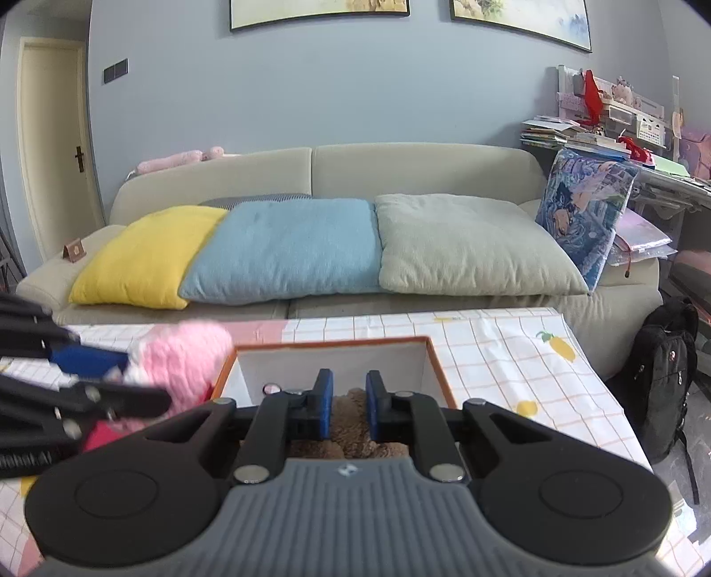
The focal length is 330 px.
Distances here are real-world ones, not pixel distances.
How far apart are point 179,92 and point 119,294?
110.8cm

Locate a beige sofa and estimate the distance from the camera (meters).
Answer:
(400, 168), 1.173 meters

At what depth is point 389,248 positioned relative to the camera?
63.3cm

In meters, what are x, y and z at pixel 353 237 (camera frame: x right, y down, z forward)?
(0.006, -0.127, 0.671)

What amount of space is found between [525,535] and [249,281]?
621 mm

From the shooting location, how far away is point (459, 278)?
0.58m

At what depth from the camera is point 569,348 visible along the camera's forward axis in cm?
47.9

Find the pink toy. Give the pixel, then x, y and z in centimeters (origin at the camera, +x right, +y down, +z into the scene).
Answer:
(182, 360), at (-8.0, 2.9, 14.4)

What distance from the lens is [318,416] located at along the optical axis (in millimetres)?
84

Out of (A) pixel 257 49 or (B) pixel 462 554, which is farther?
(A) pixel 257 49

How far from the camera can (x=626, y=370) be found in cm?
63.1

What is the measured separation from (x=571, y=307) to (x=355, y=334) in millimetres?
494

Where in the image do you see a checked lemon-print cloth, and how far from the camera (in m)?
[511,351], 0.475 m

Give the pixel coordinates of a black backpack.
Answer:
(667, 369)

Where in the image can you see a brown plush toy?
(349,426)

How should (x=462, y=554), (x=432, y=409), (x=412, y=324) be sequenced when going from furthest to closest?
(x=412, y=324), (x=432, y=409), (x=462, y=554)

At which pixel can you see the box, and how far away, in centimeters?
(434, 365), 31.1 centimeters

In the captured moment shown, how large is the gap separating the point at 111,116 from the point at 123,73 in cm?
23.8

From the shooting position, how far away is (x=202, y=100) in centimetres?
119.2

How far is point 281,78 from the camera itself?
1.16m

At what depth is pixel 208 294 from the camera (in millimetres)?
623

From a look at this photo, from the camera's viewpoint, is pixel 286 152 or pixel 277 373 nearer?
pixel 277 373

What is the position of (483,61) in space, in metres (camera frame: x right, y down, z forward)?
(0.584, -1.044, 1.099)
